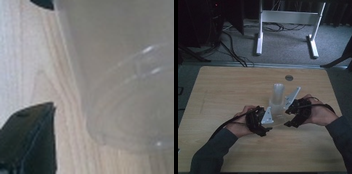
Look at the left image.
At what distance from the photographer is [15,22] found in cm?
24.4

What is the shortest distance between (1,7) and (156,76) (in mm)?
169

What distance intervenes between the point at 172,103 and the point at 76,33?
0.036 meters

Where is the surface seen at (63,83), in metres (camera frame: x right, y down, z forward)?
(-0.014, -0.002, 0.236)

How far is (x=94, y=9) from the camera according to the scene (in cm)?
11.5

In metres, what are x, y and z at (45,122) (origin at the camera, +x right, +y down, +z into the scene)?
(-0.010, 0.009, 0.095)

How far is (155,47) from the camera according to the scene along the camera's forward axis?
9.8 centimetres

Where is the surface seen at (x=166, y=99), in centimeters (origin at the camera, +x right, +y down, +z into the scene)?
(2.2, 0.3, 10.6)

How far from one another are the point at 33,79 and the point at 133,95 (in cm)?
14.1

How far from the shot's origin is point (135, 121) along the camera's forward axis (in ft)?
0.364

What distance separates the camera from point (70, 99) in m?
0.234

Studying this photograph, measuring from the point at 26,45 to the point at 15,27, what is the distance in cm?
1.3

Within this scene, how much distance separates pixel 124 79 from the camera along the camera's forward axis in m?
0.101

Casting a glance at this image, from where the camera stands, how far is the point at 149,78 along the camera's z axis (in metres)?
0.099

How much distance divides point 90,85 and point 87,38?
0.015 metres

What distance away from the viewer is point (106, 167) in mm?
226

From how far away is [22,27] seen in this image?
243 millimetres

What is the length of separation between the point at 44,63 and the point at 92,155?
0.204 feet
